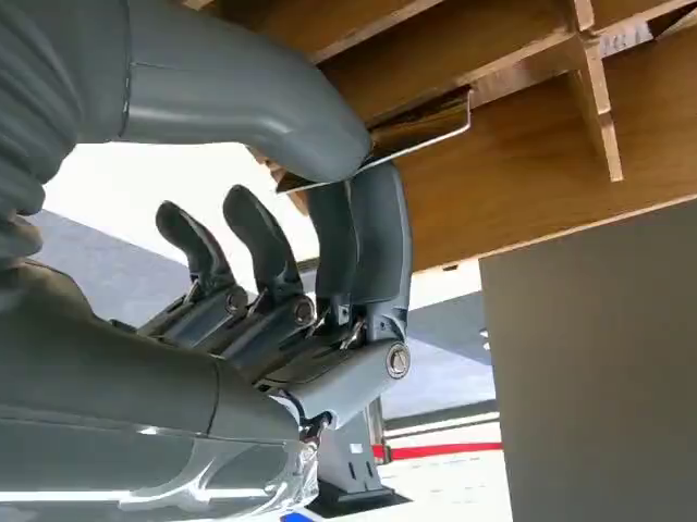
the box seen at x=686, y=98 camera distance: 15.3 cm
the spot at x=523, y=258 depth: 32.9 cm
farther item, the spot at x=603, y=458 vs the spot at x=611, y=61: the spot at x=603, y=458
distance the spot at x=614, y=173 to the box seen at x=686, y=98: 3.9 cm
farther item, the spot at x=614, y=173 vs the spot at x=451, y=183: the spot at x=451, y=183
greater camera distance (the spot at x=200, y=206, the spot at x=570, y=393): the spot at x=200, y=206
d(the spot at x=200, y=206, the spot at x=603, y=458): 31.4 cm
